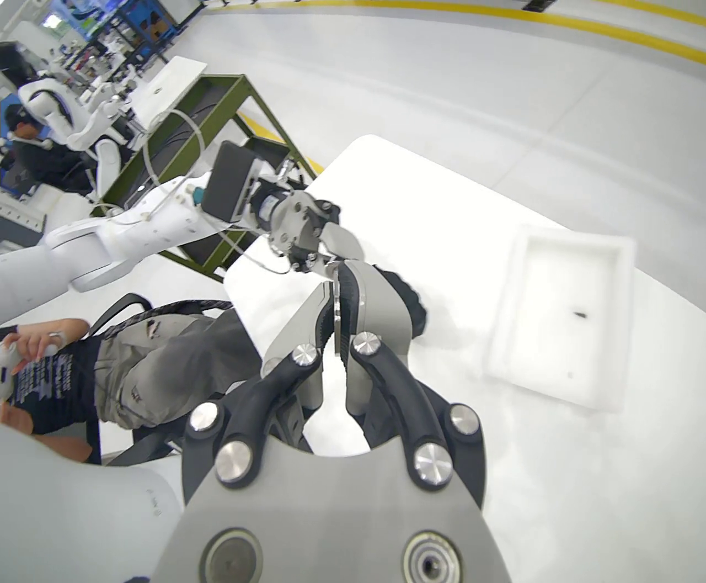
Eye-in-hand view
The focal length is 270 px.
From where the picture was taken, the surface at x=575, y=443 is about 34 centimetres away.
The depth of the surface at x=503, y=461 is 36 centimetres.
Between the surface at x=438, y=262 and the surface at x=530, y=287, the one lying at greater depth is the surface at x=438, y=262.
